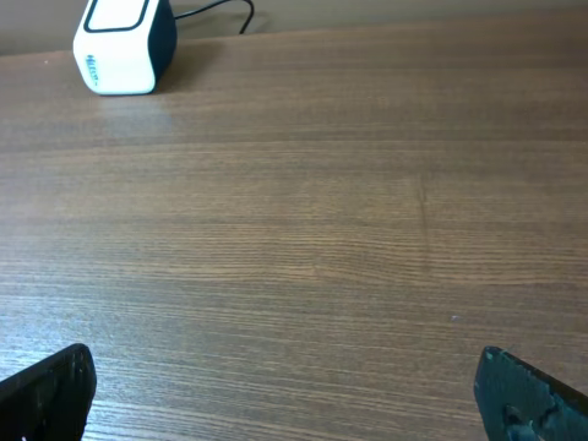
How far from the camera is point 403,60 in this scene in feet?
1.438

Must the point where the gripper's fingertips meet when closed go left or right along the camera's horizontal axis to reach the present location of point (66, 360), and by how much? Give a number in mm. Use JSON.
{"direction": "left", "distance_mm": 46}

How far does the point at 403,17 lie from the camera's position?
1.668ft

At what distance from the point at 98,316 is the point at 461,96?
0.365 meters

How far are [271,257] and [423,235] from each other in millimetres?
107

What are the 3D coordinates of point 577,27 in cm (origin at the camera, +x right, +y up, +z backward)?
(31.8, 21.6, -44.7)

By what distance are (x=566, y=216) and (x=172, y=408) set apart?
284 millimetres

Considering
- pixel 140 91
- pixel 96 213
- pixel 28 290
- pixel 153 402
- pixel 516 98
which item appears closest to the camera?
pixel 153 402

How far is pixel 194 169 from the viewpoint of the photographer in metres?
0.351

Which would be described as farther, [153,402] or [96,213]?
[96,213]

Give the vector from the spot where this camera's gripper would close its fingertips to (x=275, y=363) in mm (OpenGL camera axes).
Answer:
(-9, -48, -134)

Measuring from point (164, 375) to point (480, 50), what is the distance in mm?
443

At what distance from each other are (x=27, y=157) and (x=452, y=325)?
41.3 centimetres

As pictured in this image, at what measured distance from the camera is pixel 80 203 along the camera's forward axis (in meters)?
0.337

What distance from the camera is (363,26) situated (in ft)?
1.654

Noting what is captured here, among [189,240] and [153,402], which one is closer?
[153,402]

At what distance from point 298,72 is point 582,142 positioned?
278 millimetres

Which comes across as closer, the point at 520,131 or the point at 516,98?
the point at 520,131

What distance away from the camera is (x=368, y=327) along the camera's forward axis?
23.7 cm

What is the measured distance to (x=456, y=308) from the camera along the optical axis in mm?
240

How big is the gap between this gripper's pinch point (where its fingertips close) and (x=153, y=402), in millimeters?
162

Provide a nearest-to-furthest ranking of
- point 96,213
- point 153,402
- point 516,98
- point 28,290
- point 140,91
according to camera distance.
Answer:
point 153,402
point 28,290
point 96,213
point 516,98
point 140,91

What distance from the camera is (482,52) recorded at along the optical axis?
0.433 metres

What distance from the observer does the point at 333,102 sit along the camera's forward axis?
398 millimetres

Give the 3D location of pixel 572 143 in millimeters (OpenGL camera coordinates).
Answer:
(226, 62, -323)

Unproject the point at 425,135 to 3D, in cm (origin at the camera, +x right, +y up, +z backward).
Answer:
(11.5, 7.5, -35.0)

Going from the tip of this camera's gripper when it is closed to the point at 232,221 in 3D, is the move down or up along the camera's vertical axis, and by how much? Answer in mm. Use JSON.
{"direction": "up", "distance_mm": 34}
